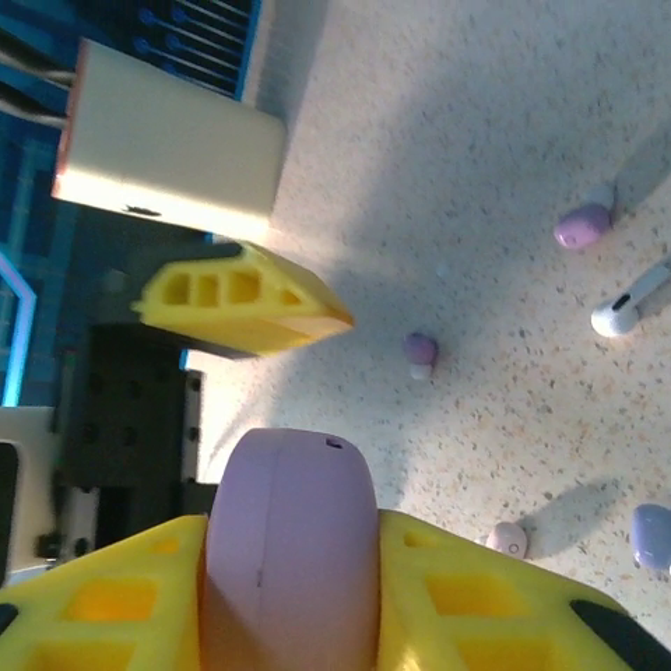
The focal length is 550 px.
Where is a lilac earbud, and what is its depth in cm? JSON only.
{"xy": [585, 224], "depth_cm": 22.3}
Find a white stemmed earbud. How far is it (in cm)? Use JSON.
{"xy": [612, 320], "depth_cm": 20.6}
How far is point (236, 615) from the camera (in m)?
0.072
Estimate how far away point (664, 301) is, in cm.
20.3
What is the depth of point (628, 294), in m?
0.203
